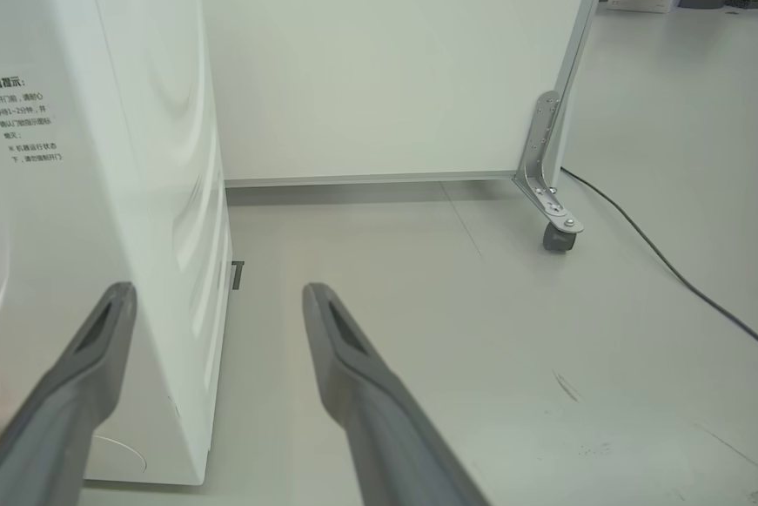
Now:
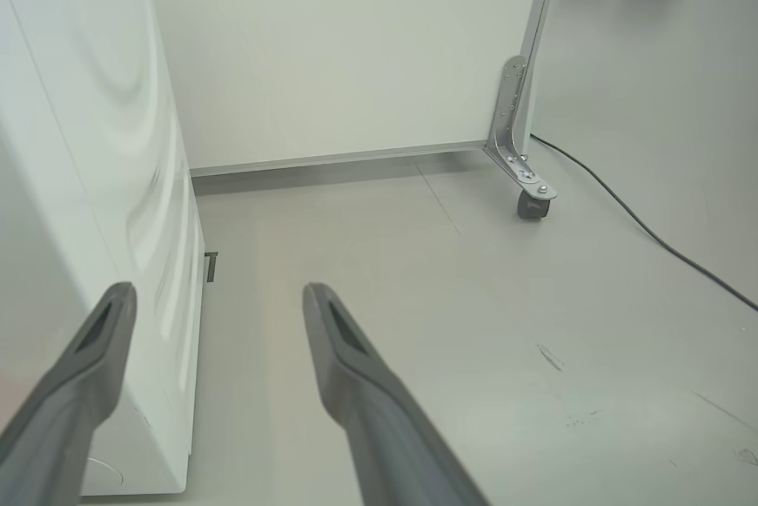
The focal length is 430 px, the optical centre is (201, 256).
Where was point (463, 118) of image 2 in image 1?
[494, 148]
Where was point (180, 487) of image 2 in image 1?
[199, 480]
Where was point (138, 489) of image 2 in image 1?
[159, 478]
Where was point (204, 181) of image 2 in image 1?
[238, 192]
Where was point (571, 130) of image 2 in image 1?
[603, 165]
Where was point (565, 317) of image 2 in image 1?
[584, 349]
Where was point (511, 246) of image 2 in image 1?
[535, 276]
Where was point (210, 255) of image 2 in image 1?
[236, 264]
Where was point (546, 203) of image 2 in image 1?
[571, 236]
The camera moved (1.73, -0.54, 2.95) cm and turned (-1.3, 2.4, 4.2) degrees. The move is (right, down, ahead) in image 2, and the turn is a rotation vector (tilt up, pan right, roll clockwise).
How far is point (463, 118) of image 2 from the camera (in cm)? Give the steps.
Same point in image 1: (494, 148)
Lens distortion: small
Without the rotation = (494, 148) rotated by (1.3, -2.4, -4.2) degrees = (461, 120)
Shift in x = 461 - 463 = -2 px, too small to triangulate
Depth ≈ 81.3 cm
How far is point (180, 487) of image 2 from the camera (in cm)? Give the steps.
Same point in image 1: (199, 480)
Lens distortion: small
Without the rotation = (199, 480) rotated by (1.3, -2.4, -4.2) degrees = (197, 468)
Shift in y = 468 - 487 = -19 px
Pixels from centre = 468 - 256 = 212 px
Depth = (focal length · move down - pixels from centre · move ahead) / shift = (430 · (-0.54) - 212 · 2.95) / (-19) = (-232.2 - 625.4) / (-19) = -857.6 / (-19) = 45.1 cm
